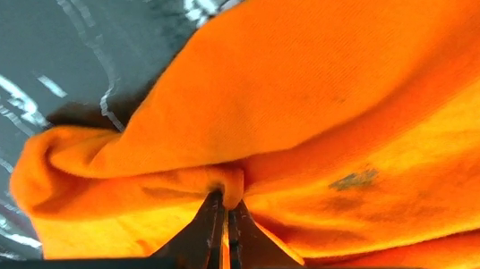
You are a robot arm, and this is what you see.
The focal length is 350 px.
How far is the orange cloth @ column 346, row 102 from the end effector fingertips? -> Approx. 3.0 inches.
